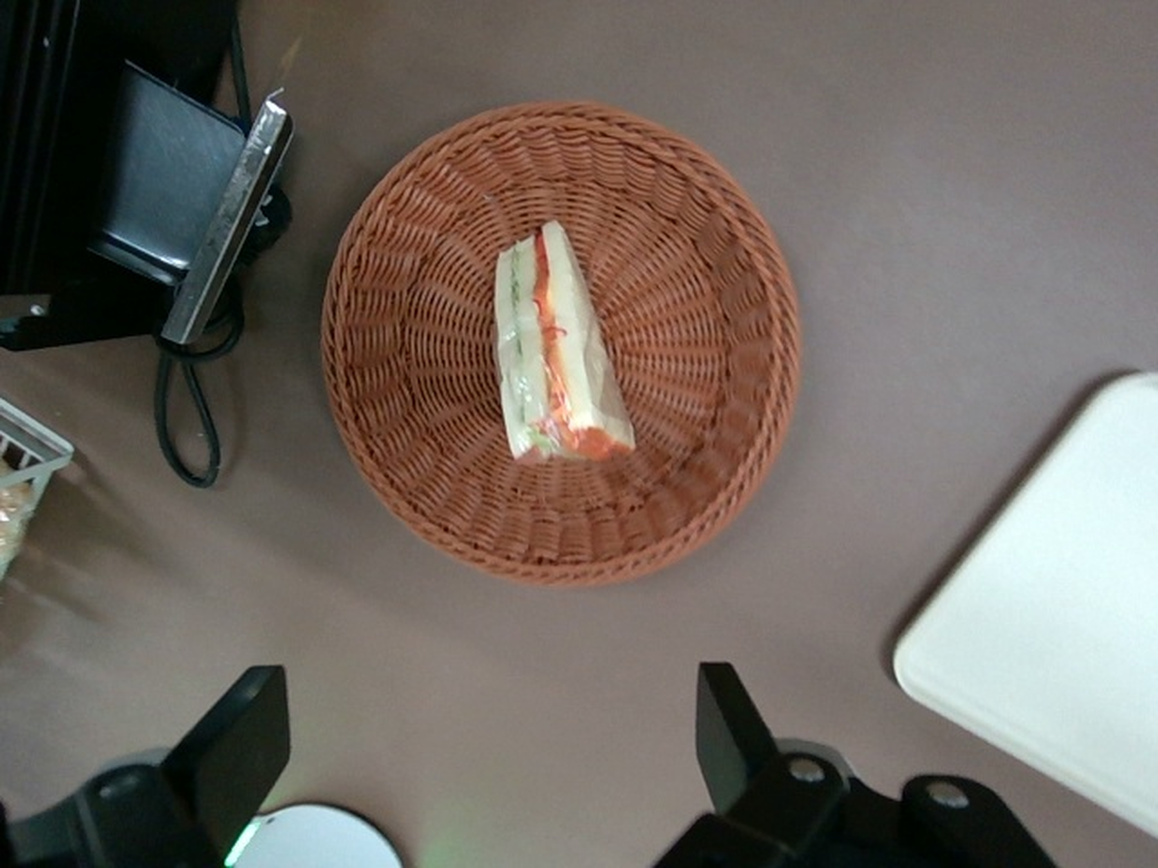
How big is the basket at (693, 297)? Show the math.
Physical size ≈ 29.1 cm
Edges: (560, 103), (560, 584)
Apparent size = 584 - 103 = 481 px
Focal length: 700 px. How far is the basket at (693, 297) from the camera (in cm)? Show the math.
Depth = focal length · physical size / apparent size = 700 · 29.1 / 481 = 42.3 cm
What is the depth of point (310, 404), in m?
0.511
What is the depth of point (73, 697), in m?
0.605
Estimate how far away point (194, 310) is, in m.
0.416
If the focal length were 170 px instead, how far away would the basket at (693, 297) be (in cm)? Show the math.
Depth = focal length · physical size / apparent size = 170 · 29.1 / 481 = 10.3 cm
